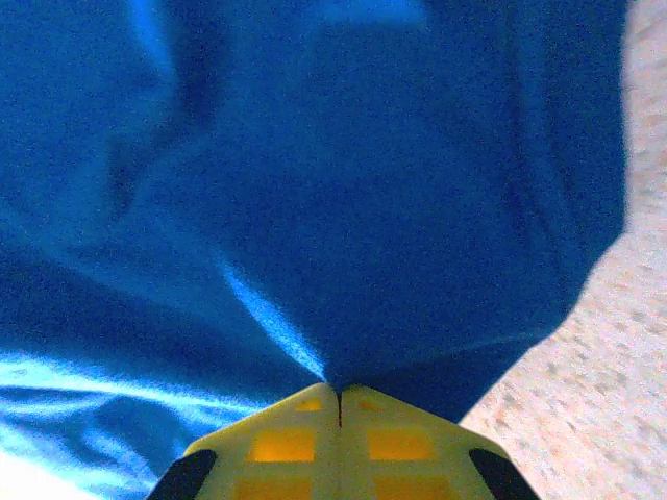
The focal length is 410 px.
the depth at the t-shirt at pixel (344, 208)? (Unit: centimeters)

About 11.0 cm.

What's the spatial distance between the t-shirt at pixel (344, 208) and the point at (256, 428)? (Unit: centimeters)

My estimate is 6.0 cm.

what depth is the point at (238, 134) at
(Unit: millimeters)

Roughly 110 mm from the viewpoint.

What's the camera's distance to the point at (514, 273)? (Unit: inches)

I'd say 4.3 in.

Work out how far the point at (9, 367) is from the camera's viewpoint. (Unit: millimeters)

Somewhere near 125 mm.

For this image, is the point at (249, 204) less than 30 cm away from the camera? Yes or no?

yes

